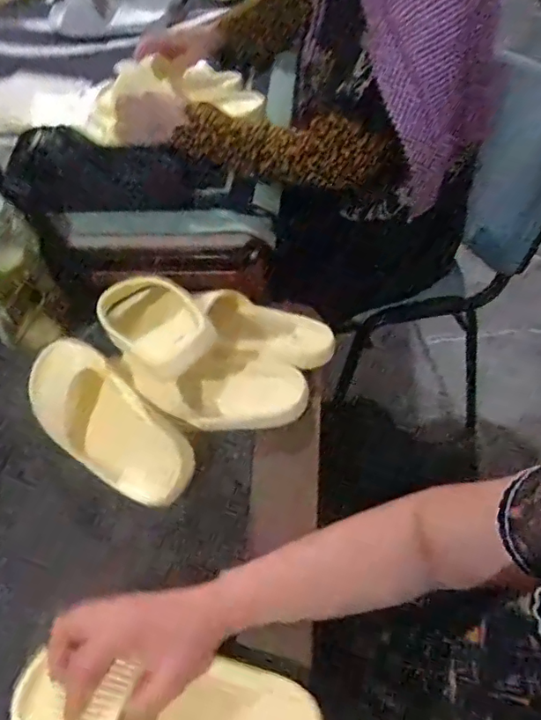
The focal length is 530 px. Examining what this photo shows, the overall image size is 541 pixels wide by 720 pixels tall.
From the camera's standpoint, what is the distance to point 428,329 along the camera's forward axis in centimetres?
147.6

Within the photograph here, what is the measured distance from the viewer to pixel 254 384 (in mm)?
637

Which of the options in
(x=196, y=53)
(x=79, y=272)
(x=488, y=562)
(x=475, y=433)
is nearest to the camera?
(x=488, y=562)

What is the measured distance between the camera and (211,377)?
2.141ft

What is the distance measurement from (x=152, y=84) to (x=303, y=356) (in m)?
0.53

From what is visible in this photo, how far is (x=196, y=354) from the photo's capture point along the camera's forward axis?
1.930 feet

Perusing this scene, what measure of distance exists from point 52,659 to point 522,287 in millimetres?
1516

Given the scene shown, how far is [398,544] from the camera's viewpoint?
448 mm

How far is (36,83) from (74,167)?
433 millimetres

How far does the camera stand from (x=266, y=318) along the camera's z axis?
2.328 ft

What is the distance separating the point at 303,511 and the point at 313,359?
0.599 feet

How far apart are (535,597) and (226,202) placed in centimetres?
61.6

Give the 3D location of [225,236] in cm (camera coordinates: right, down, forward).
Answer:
(-5.9, -16.1, 69.5)

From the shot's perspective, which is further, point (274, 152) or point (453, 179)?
point (453, 179)

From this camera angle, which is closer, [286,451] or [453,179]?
[286,451]

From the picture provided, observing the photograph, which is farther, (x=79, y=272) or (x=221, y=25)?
(x=221, y=25)

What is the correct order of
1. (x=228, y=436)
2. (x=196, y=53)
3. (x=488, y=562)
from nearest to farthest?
(x=488, y=562) < (x=228, y=436) < (x=196, y=53)

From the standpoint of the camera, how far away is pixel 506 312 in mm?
1506

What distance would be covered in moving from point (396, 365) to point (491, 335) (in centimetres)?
31.2

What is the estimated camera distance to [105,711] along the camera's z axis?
0.40 meters

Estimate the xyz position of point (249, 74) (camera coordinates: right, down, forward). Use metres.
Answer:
(-0.041, -0.564, 1.050)

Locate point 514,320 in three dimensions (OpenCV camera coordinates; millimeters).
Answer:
(691, -111, 1510)

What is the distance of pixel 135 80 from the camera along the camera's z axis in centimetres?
84.6
